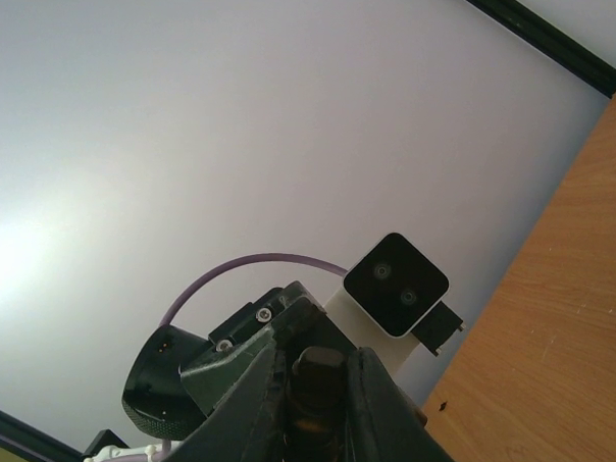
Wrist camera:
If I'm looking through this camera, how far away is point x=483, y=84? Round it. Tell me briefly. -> The camera is separated from point x=483, y=84 by 69 cm.
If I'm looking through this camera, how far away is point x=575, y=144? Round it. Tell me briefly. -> The camera is separated from point x=575, y=144 by 71 cm.
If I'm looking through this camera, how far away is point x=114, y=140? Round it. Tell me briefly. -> The camera is separated from point x=114, y=140 by 65 cm.
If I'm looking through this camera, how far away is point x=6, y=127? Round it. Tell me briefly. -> The camera is separated from point x=6, y=127 by 64 cm.
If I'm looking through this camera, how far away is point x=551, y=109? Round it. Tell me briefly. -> The camera is separated from point x=551, y=109 by 70 cm.
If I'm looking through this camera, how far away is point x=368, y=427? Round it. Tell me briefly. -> The camera is separated from point x=368, y=427 by 6 cm.
